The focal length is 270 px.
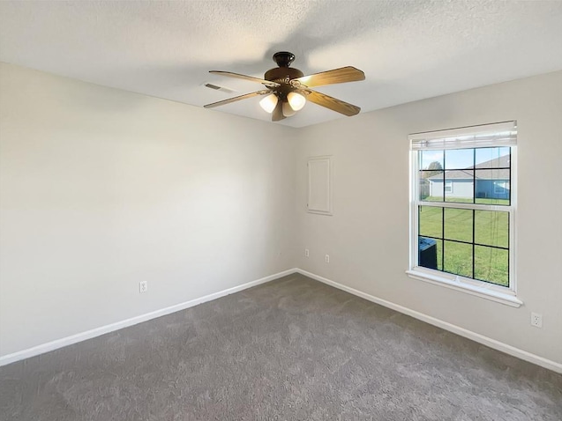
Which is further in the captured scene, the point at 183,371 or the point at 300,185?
the point at 300,185

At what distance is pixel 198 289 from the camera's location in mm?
3385

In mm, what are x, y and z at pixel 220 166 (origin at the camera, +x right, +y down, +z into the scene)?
(-790, -577, 3501)

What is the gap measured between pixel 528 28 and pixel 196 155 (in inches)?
119

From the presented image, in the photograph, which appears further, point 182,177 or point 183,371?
point 182,177

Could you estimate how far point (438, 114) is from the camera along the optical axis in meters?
2.80

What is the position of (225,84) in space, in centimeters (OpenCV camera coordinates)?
(-51, -116, 249)

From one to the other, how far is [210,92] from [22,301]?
8.19 feet

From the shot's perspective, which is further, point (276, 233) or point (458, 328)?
point (276, 233)

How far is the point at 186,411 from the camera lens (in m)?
1.79

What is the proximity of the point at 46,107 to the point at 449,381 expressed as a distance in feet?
13.0

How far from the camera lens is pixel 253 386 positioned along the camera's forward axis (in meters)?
2.02

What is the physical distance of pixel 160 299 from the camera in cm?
308

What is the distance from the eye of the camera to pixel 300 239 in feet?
14.7

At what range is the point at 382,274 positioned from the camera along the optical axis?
338cm

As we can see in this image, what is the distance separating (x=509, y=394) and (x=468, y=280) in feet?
3.49

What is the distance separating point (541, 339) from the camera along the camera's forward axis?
2.26 metres

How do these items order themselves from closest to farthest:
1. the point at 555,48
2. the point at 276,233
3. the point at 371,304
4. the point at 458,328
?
the point at 555,48 → the point at 458,328 → the point at 371,304 → the point at 276,233

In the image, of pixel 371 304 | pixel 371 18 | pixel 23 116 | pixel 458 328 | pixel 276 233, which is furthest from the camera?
pixel 276 233

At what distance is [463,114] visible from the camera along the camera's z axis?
8.61 ft

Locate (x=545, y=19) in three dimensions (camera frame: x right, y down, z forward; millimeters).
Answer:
(1489, -1074, 1522)

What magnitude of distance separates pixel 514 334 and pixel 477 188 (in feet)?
4.42

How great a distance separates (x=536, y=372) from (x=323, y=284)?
2.36m
